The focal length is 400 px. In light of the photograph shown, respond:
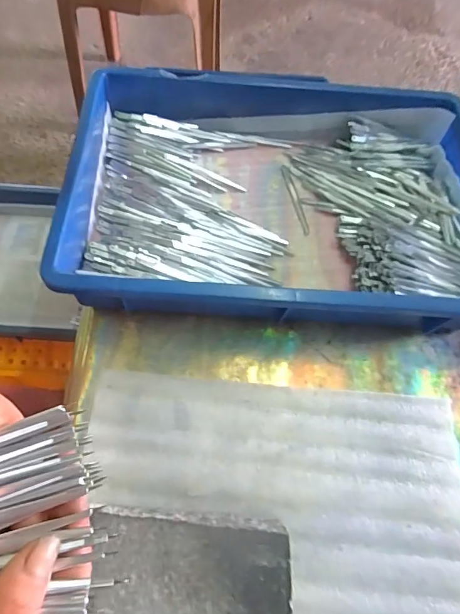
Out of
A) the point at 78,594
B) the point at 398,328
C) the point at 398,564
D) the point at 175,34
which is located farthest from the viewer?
the point at 175,34

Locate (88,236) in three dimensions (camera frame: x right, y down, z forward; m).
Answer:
(-0.152, -0.076, 0.404)

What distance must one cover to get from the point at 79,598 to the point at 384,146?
0.514 m

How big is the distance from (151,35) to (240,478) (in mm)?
1549

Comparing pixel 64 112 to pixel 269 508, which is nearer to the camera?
pixel 269 508

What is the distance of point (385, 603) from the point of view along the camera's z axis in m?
0.317

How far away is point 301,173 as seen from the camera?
0.483 meters

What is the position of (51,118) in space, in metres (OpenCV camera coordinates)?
(-0.588, -0.623, 1.225)

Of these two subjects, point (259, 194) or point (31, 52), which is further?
point (31, 52)

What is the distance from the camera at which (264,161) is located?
49.8cm

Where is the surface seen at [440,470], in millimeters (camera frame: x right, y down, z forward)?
(177, 138, 367)

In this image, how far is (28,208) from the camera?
735 mm

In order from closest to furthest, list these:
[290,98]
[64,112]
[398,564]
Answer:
[398,564]
[290,98]
[64,112]

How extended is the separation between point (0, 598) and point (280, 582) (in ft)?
0.567

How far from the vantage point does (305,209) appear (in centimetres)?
47.4

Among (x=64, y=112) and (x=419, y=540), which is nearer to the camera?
(x=419, y=540)

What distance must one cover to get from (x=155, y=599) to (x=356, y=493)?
0.180 m

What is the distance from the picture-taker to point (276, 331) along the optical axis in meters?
0.405

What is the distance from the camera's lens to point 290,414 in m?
0.370

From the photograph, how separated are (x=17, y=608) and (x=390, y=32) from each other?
205.0 cm

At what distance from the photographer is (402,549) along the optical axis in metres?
0.335

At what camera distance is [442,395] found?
0.400 meters

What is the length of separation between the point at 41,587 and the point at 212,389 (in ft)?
0.709
